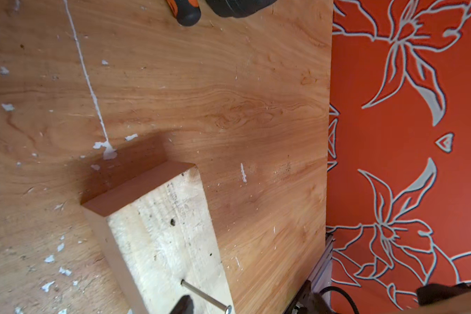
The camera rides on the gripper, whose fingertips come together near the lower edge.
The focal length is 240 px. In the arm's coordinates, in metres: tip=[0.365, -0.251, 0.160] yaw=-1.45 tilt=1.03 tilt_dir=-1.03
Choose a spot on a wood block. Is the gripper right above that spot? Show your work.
Wood block: pixel (150, 221)
Where the gripper would land: (118, 246)
Gap right in the picture ≈ 0.022 m
Gap up in the picture ≈ 0.010 m
Picture right, in the arm's axes = (cos(yaw), sin(yaw)) = (cos(-1.45), sin(-1.45)) = (0.121, -0.993)
Picture up, in the arm's axes = (-sin(yaw), cos(yaw)) = (0.993, 0.121)
Move = gap right × picture right + gap up × picture up = 0.022 × (0.121, -0.993) + 0.010 × (0.993, 0.121) = (0.013, -0.021) m
Target = tip + move = (0.365, -0.251) + (0.013, -0.021) = (0.378, -0.272) m
Distance to move = √(0.013² + (-0.021)²) = 0.025 m
Lined up (within 0.02 m)? 0.025 ≥ 0.02, so no
